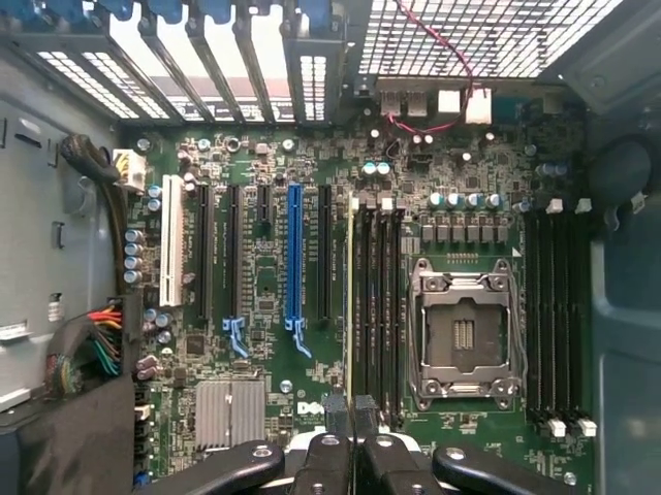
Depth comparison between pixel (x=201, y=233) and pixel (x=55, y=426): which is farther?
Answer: Pixel (x=201, y=233).
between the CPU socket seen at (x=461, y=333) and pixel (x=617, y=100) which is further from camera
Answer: The CPU socket seen at (x=461, y=333).
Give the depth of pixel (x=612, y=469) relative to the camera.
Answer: 0.264 metres.
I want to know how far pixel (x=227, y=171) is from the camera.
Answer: 0.281 metres.
